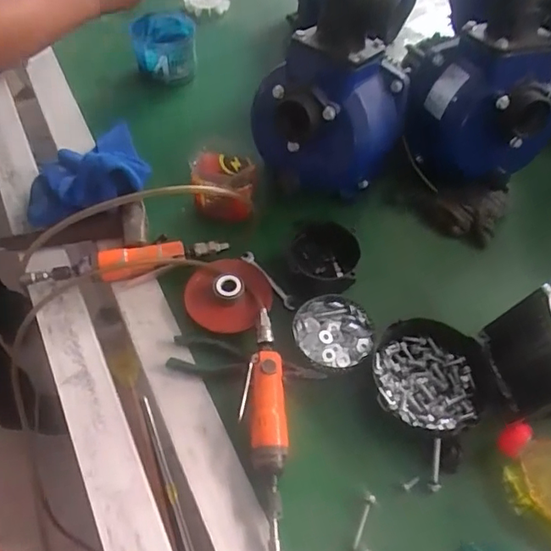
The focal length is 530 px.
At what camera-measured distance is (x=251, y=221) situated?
2.524 feet

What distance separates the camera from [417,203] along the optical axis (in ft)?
2.444

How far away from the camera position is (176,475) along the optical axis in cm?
123.5

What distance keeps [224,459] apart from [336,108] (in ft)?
1.455

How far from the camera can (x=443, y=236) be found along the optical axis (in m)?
0.755

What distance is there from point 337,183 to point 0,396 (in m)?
0.927

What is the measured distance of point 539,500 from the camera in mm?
580

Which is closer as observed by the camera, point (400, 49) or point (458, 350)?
point (458, 350)

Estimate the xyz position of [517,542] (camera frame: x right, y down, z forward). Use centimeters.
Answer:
(26.2, 29.0, 57.0)

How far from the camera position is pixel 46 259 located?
0.785 meters

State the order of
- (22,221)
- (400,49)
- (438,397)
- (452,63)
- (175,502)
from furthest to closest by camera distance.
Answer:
(175,502) > (400,49) > (22,221) > (452,63) > (438,397)

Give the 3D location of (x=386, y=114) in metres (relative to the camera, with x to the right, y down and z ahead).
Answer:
(0.147, -0.212, 0.697)

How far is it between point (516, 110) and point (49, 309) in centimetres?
66.8

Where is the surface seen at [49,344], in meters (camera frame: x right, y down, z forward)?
(-0.295, 0.090, 0.688)

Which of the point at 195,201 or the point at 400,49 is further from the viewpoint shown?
the point at 400,49

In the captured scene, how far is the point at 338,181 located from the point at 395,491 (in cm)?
41.2

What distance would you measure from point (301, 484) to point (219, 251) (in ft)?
1.057

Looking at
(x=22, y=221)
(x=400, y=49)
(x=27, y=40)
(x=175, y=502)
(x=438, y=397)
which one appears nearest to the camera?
(x=27, y=40)

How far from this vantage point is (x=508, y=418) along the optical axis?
582mm

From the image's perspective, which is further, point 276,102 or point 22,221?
point 22,221

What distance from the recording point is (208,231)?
0.778 meters

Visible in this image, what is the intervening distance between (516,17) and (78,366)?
27.33 inches

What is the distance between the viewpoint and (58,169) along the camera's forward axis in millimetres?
798
